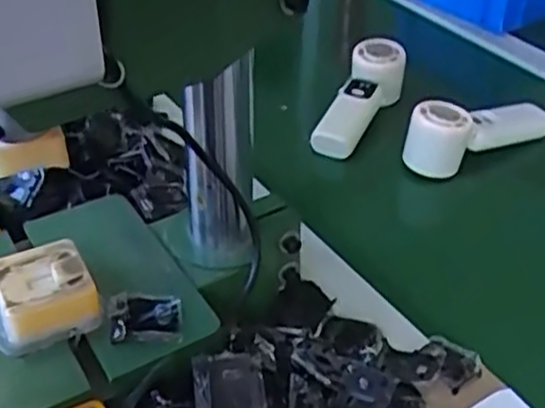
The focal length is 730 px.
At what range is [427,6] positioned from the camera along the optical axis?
982 mm

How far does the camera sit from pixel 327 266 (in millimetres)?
561

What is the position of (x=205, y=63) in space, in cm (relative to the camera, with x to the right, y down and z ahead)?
(-3.5, -7.3, 37.6)

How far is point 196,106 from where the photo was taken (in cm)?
44.0

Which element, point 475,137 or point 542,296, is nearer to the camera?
point 475,137

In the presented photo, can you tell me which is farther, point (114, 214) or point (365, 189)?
point (365, 189)

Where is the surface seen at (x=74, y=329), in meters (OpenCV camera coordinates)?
(-0.121, 0.077, 0.448)

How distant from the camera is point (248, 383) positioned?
1.379 feet

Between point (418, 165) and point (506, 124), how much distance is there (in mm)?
108

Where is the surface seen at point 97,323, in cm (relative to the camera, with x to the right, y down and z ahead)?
(-10.9, 7.4, 45.3)

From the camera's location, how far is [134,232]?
1.765ft

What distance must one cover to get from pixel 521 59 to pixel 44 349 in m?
0.71

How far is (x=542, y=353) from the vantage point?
0.84 metres

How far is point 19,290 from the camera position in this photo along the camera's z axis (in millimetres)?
455

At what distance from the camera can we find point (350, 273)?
563 millimetres

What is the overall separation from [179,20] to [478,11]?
66.9 centimetres

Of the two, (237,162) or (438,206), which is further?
(438,206)

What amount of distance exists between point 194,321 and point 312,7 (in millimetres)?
782

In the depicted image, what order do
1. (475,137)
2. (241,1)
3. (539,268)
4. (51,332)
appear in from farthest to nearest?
(539,268)
(475,137)
(51,332)
(241,1)

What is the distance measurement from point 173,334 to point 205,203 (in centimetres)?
9.5

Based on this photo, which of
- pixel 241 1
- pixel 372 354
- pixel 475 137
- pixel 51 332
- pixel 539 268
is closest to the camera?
pixel 241 1

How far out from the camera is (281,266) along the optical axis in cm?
54.7

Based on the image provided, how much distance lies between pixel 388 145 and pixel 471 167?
3.32 inches
